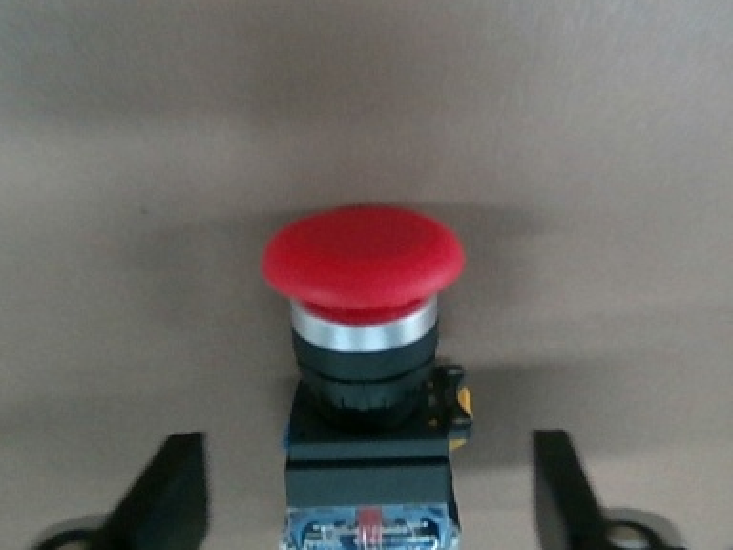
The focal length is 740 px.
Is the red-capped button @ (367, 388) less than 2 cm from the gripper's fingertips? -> Nope
